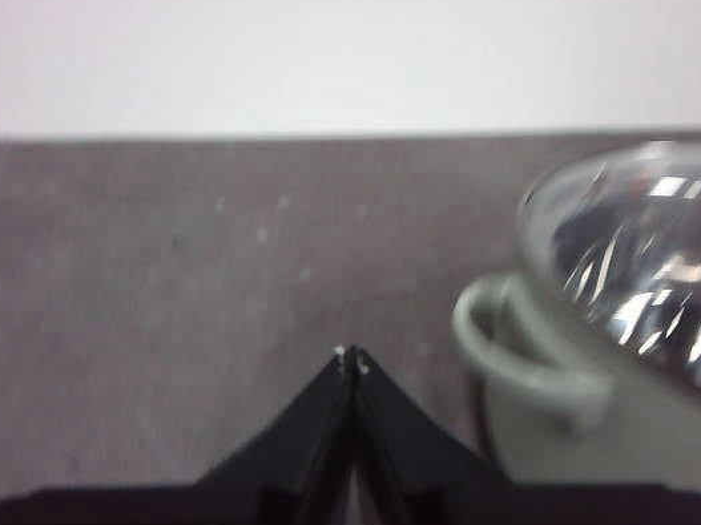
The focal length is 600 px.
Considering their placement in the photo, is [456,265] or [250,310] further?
[456,265]

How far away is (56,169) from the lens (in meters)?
0.68

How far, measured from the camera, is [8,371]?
0.40 m

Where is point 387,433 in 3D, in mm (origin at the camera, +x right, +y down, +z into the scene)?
(6, 26, 92)

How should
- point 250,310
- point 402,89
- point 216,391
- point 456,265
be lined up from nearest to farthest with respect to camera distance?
point 216,391 < point 250,310 < point 456,265 < point 402,89

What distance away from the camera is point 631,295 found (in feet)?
1.15

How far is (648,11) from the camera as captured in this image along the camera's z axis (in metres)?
0.73

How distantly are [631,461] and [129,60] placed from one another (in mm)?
695

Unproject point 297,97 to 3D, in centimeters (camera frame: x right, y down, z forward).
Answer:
(-6.7, -20.7, 75.4)

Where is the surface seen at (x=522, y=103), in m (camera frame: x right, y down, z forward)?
(0.222, -0.207, 0.778)

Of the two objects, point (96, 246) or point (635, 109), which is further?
point (635, 109)

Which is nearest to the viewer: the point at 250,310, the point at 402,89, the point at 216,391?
the point at 216,391

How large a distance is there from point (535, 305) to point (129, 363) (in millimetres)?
275

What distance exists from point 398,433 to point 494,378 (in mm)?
142

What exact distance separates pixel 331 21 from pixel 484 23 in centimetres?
18.5

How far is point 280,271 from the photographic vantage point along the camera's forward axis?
19.61 inches

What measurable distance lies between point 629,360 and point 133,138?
0.69 metres

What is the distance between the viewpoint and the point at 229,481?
0.260ft

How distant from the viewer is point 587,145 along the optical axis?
2.441 ft

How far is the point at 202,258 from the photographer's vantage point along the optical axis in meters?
0.52

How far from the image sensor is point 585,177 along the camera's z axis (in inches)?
13.01

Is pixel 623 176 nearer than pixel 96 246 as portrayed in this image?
Yes

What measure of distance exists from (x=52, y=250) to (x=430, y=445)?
0.52 meters
